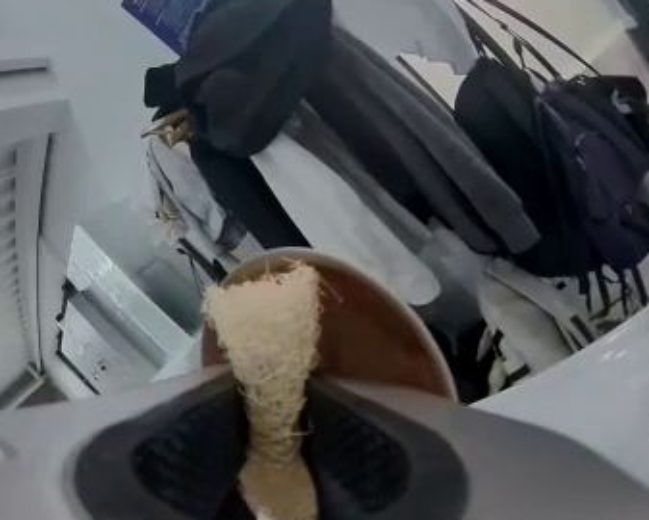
### What's the distance to the beige fibre scrubber near <270, 334> from the camera position, in inches? A rough figure will do. Don't use digits.
four inches

### How far back is the point at <85, 201> relative to the point at <162, 309>, as seen by the camera, in inches? A rough figure will do. Don't use digits.
twelve inches

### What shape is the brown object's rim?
Round

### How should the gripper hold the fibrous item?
Grip it firmly around its narrow part, without crushing the loose fibres.

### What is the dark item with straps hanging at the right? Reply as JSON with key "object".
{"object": "backpack"}

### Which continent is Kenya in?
Africa

### Judging from the image, how far is the beige fibre scrubber near <270, 334> from the point at <262, 183>, in inches? A rough figure will do. Don't use digits.
twenty-one inches

